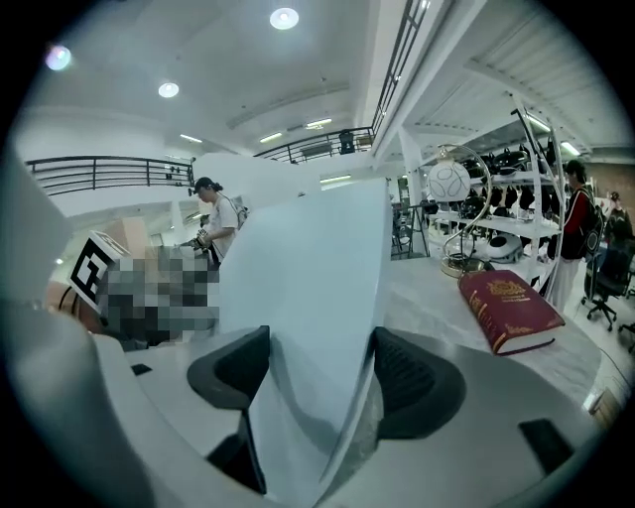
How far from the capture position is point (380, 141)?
3143 millimetres

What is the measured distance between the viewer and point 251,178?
3.463 metres

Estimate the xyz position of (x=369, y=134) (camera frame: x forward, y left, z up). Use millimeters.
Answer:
(4151, -1650, 4149)

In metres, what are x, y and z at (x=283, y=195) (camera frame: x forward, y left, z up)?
(3.551, 0.951, 1.508)

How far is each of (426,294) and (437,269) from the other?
0.586 ft

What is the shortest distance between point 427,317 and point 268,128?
8.943 meters

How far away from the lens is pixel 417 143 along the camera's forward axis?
199.2 centimetres

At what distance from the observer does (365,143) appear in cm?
436.7

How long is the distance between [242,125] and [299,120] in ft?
8.744

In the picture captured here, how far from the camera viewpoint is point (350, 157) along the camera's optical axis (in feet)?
14.296

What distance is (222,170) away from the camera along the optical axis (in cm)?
345.5

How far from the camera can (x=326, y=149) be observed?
4570 mm

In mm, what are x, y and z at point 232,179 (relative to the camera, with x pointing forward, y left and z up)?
(3499, 2429, 2113)

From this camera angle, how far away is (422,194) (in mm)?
2153

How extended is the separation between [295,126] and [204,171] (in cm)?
516.3

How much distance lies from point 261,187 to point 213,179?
1667 mm

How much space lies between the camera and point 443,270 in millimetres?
426
